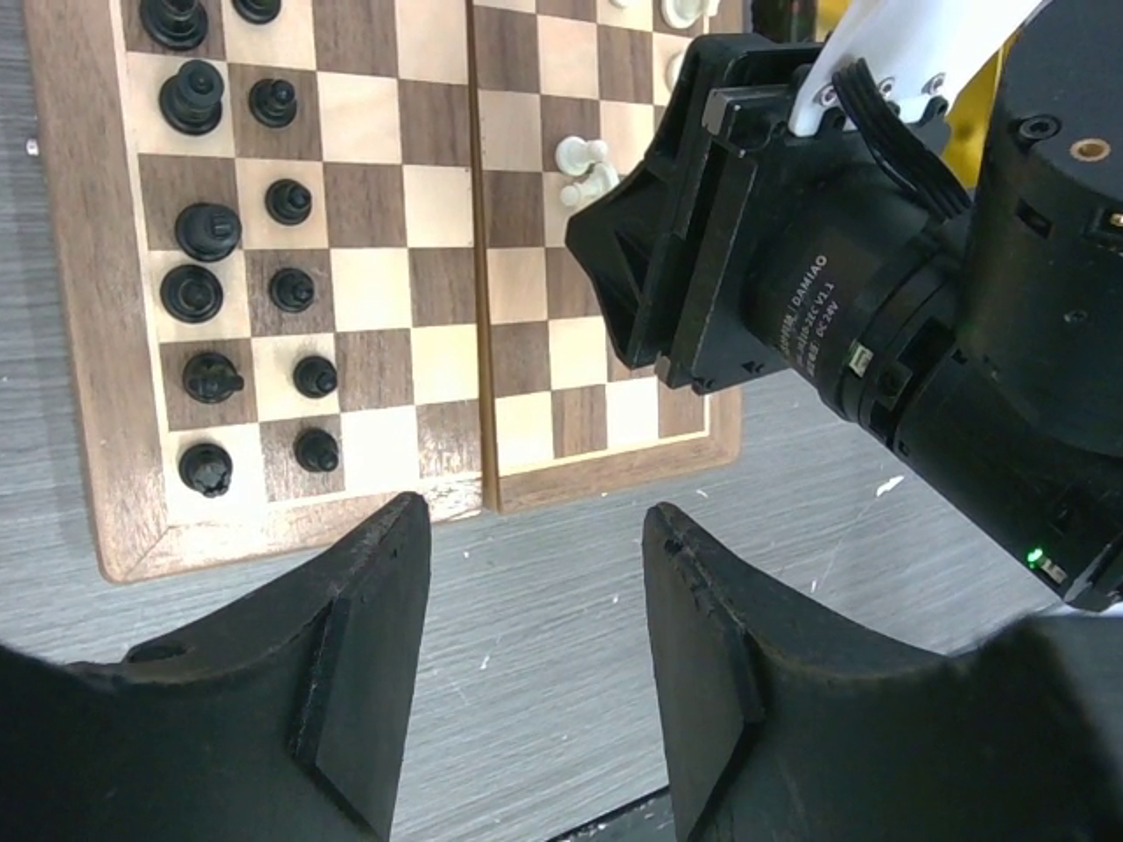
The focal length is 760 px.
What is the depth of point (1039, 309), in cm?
11.2
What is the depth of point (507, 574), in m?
0.369
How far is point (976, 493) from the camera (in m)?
0.166
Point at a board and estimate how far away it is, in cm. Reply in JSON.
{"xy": [367, 53], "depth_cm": 27.2}
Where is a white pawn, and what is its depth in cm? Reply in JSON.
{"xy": [579, 153], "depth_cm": 31.9}
